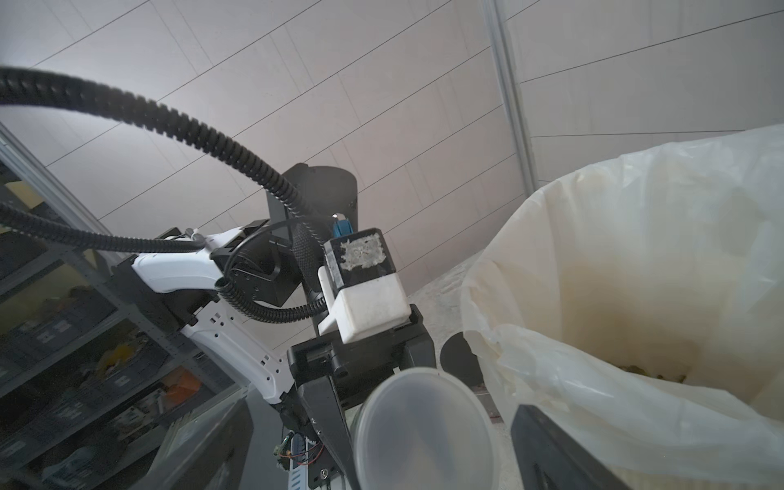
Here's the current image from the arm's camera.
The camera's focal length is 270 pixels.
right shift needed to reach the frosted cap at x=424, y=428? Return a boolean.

true

